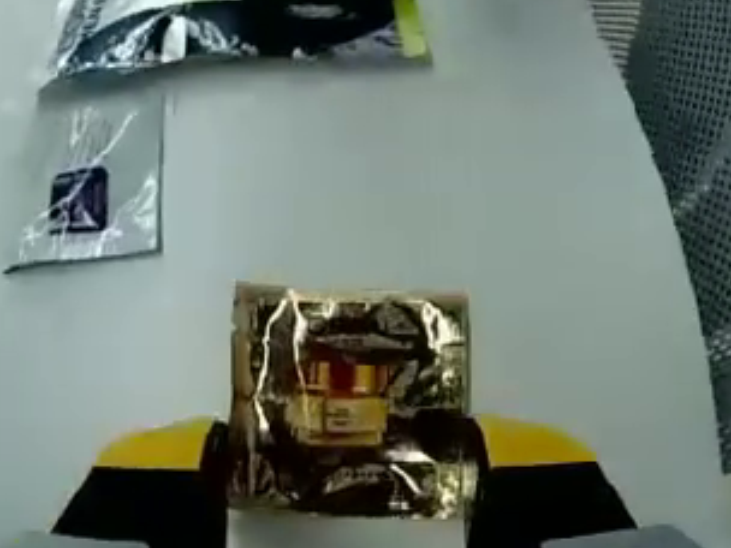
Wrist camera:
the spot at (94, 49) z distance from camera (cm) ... 16.5
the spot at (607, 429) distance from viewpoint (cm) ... 13.1
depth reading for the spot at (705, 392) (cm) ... 13.2
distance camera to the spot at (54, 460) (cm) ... 12.6
